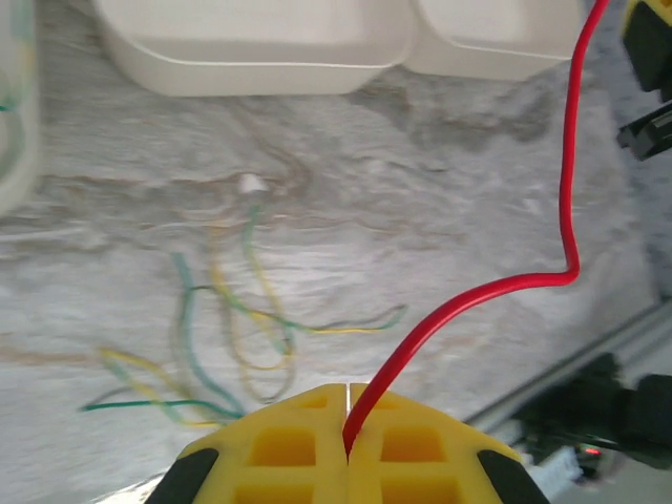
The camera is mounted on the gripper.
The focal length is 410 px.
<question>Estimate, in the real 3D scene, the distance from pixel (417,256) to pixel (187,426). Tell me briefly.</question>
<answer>Around 267 mm, point to point.</answer>
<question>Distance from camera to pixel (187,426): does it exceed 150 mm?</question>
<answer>yes</answer>
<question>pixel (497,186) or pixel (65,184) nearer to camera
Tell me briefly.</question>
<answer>It looks like pixel (65,184) is nearer.</answer>
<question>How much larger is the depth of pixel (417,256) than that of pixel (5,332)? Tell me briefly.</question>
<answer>The gap is 160 mm.</answer>
